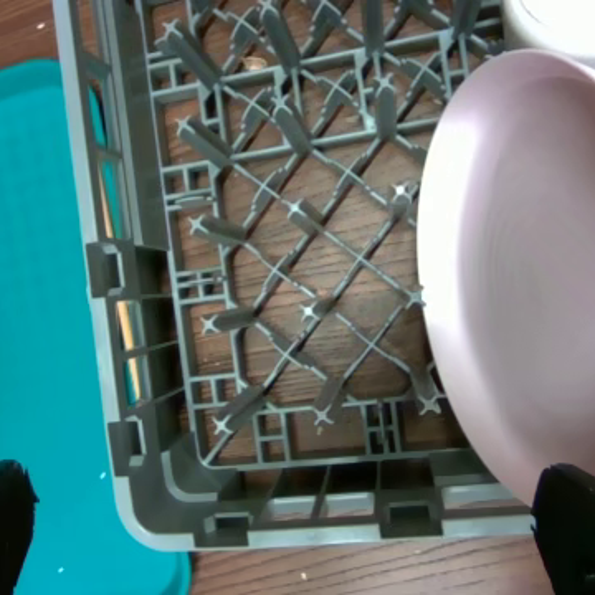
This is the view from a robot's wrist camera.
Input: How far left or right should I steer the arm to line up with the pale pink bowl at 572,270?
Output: 4.6 inches to the right
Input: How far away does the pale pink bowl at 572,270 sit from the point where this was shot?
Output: approx. 8.5 inches
